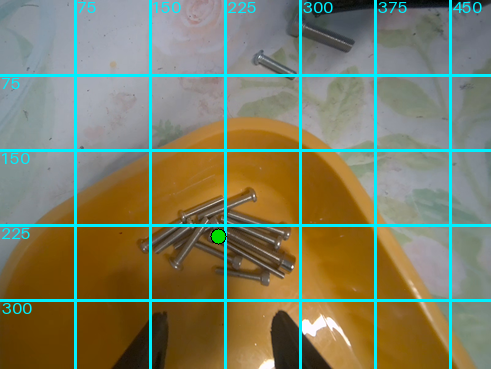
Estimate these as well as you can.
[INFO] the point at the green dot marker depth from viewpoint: 14.2cm
